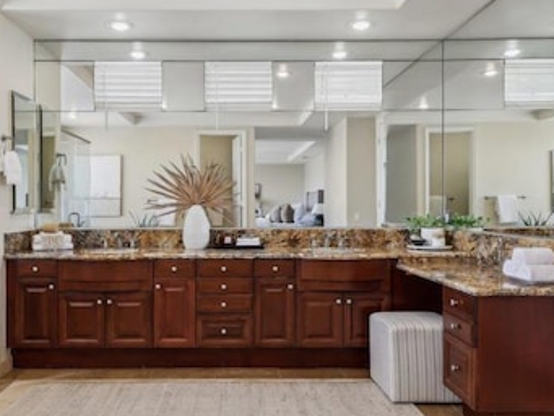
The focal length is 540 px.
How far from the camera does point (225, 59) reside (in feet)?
14.7

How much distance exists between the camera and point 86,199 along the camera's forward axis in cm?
436

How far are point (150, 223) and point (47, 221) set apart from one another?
2.86 feet

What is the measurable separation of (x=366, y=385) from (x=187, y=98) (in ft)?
8.71

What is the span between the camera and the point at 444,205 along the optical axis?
440 centimetres

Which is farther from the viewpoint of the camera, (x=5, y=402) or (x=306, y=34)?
(x=306, y=34)

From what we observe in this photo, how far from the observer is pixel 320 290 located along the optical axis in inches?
156

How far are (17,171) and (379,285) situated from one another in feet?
9.08

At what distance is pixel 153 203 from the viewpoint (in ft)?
14.5

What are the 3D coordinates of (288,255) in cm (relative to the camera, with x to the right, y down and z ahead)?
(7, 35, 394)

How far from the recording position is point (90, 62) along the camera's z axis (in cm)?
440

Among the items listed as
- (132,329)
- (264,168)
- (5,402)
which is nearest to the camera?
(5,402)

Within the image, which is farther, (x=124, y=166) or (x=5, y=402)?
(x=124, y=166)

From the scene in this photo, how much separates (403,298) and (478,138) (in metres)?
1.31

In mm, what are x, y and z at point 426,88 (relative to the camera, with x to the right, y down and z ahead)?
(1215, -980, 4585)

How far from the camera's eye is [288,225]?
14.9 ft

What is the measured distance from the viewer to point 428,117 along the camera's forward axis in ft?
14.9

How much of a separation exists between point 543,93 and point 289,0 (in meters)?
1.73

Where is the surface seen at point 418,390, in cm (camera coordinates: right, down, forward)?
(85, 111, 331)

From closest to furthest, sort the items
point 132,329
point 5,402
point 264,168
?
point 5,402 → point 132,329 → point 264,168

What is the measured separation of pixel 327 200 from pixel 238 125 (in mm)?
976

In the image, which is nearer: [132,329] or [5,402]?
[5,402]

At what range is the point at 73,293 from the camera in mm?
3766
